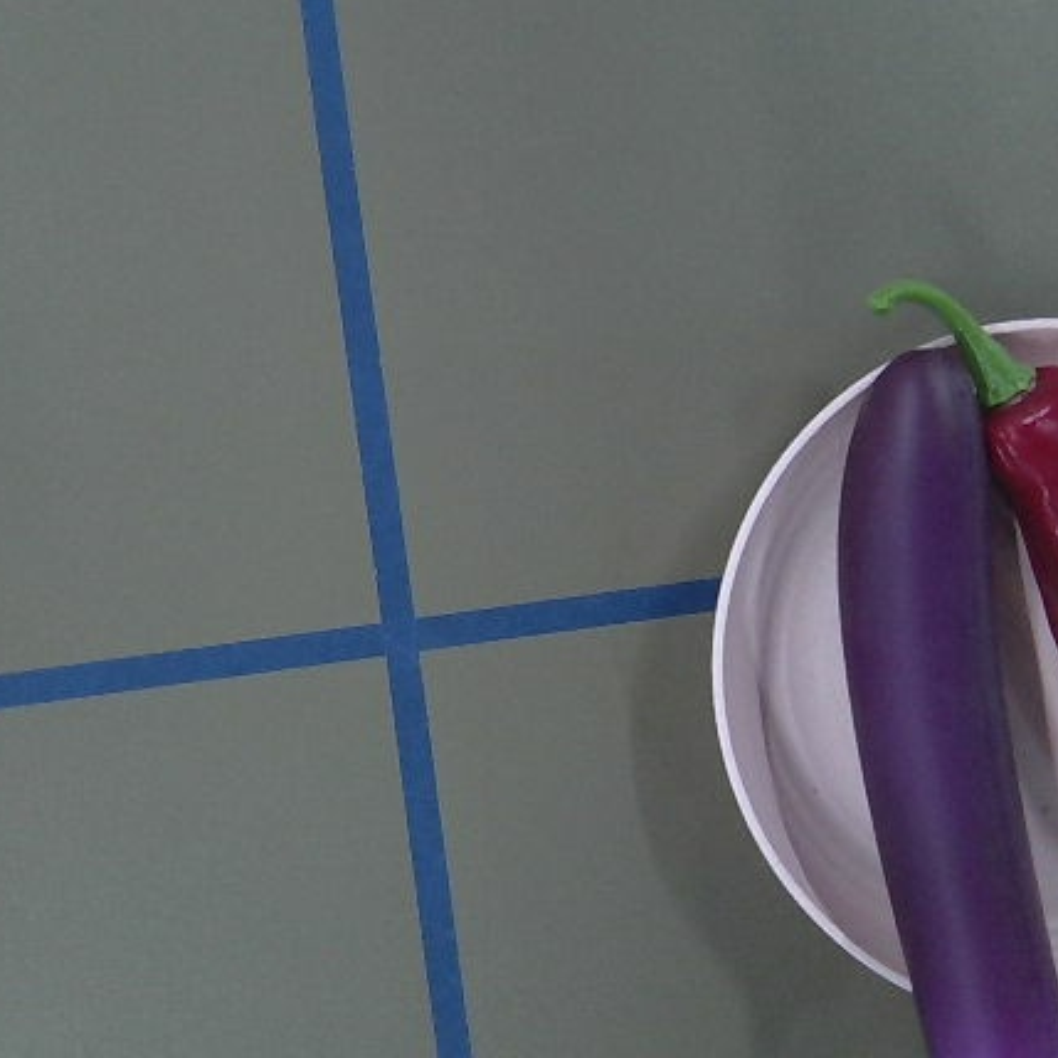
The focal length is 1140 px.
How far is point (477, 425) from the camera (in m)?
0.351
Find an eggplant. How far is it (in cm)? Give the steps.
Location: (921, 644)
Endpoints: (855, 723), (1002, 702)
Span in pixels = √((1002 − 855)² + (723 − 702)²) = 148 px
True span ≈ 3.7 cm
Distance from the camera = focal length × true span / span in pixels = 1140 × 3.7 / 148 = 28.5 cm
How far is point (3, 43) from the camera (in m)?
0.350
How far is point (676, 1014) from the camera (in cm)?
34.6
